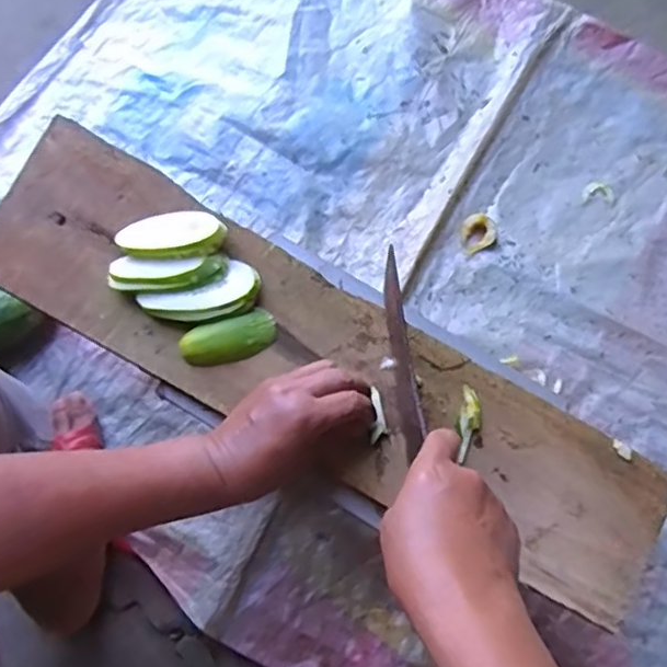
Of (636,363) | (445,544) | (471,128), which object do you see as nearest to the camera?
(445,544)

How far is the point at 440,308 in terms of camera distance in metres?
0.783

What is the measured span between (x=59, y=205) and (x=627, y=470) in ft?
1.765

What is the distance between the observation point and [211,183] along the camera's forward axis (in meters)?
0.839

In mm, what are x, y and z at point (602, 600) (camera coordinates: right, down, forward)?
(207, 205, 484)

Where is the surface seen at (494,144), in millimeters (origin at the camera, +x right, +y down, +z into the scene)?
(212, -248, 853)

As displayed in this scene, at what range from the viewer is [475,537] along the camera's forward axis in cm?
34.9

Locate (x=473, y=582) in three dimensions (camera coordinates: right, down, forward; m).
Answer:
(0.072, 0.128, 0.328)

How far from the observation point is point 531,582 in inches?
19.18

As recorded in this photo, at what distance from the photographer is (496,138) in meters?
0.854

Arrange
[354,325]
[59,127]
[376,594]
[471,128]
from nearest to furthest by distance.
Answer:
[354,325], [59,127], [376,594], [471,128]

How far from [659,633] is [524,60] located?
0.727 metres

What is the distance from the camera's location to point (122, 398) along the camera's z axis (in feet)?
2.465

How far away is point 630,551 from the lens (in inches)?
19.57

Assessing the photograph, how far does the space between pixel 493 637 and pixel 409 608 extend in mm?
47

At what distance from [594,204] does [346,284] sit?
0.430 meters

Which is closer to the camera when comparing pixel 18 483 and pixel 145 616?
pixel 18 483

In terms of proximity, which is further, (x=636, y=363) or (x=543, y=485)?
(x=636, y=363)

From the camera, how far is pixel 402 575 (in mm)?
342

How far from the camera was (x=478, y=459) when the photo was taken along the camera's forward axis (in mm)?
515

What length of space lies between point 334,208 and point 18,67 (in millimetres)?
470

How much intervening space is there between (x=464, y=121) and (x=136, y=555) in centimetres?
66.8
